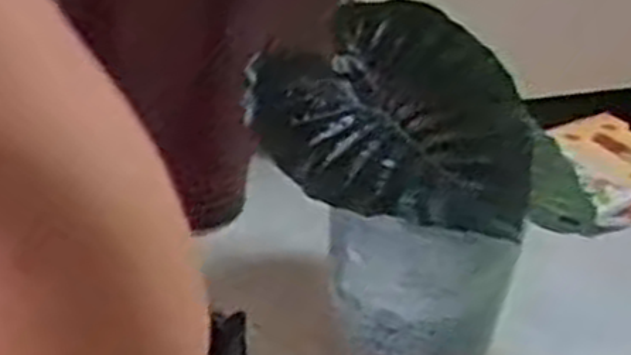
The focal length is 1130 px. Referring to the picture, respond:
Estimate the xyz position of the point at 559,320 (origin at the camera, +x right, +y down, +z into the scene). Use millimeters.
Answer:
(295, 173, 1372)

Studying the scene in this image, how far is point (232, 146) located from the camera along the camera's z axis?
158.4cm

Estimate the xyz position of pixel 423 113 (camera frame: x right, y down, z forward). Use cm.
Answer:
(12.3, -7.2, 128.1)

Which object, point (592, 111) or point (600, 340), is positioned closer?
point (600, 340)

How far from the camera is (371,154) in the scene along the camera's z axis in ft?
4.033

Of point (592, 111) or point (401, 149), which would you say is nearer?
point (401, 149)

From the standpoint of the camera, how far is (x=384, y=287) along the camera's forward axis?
120.7 cm

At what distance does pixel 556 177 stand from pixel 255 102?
34.5cm

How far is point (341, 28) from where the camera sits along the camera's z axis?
1.356 meters

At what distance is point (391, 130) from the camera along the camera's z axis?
4.125 feet

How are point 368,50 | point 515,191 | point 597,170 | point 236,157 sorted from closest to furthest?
1. point 515,191
2. point 368,50
3. point 236,157
4. point 597,170

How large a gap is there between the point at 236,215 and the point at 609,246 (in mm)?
514

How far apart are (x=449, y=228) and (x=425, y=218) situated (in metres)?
0.026

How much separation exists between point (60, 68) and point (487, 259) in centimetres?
101.2

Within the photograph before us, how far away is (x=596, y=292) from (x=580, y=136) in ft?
1.861

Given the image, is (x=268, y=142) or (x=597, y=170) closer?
(x=268, y=142)

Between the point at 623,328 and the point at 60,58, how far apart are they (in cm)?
127.4

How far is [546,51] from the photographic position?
1875 millimetres

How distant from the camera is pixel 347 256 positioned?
122.0 cm

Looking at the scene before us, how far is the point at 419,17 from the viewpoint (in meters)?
1.329

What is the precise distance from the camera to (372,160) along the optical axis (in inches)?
47.98

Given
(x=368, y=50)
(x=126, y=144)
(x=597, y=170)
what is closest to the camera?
(x=126, y=144)

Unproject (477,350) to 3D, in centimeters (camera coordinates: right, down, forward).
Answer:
(18.9, 20.1, 131.8)
